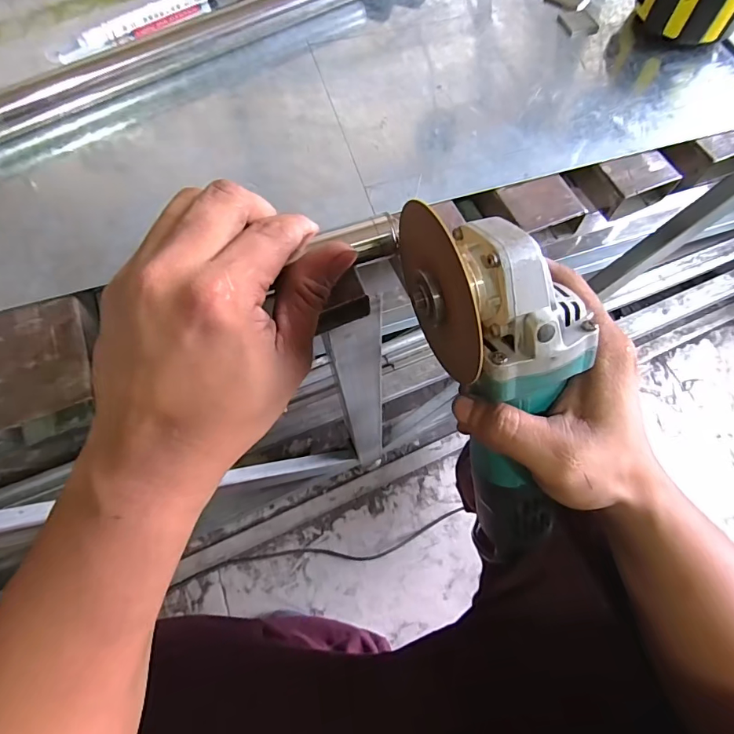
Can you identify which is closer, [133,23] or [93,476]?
[93,476]

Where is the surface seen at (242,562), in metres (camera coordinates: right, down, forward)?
(-0.263, 0.415, 1.010)

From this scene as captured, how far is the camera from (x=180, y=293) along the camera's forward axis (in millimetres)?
185

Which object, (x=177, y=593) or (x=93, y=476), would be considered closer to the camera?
(x=93, y=476)

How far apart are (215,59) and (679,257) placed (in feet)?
3.661

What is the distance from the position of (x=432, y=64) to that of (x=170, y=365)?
292mm

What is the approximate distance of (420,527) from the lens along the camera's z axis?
1.023m

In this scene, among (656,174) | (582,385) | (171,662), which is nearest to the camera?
(582,385)

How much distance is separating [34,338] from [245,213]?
139mm

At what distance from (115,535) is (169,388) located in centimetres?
6.8

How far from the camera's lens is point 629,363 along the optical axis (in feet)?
0.785

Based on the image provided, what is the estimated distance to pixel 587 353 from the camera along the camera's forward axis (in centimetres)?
22.8

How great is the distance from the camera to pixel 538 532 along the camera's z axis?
36.8 cm

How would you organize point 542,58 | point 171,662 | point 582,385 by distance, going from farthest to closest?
point 171,662, point 542,58, point 582,385

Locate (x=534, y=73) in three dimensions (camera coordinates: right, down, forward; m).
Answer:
(0.126, -0.221, 0.319)

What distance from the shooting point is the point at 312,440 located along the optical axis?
110.0 cm

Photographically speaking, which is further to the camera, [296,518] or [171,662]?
[296,518]

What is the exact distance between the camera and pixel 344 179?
0.940 ft

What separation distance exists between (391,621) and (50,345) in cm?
90.8

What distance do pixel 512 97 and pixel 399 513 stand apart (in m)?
0.897

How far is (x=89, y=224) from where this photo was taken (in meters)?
0.280

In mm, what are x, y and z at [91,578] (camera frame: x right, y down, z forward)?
(-116, 89, 204)

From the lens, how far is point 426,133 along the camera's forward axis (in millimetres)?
298
